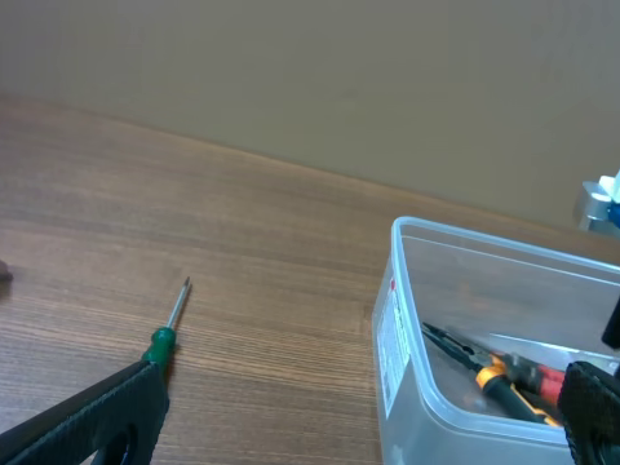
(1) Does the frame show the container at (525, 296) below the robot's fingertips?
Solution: No.
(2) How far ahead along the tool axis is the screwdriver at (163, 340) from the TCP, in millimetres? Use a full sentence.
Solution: Ignoring sideways offset, the screwdriver at (163, 340) is ahead of the fingertips along the gripper's axis by 145 mm.
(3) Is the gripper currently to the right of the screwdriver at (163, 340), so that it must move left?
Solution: yes
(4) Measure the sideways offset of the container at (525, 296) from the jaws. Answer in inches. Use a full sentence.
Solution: Seen from the wrist camera, the container at (525, 296) is offset from the fingertips by 5.7 in to the right.
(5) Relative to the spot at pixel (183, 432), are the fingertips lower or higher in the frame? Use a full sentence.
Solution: The fingertips are higher in the frame.
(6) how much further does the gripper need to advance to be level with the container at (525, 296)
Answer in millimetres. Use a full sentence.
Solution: Looking down the gripper's axis, the fingertips are behind the container at (525, 296) by 246 mm.
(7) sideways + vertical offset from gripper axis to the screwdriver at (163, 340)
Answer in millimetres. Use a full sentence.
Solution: Aligning the claw with the screwdriver at (163, 340) in the gripper's own frame takes 133 mm to the left and 112 mm down.
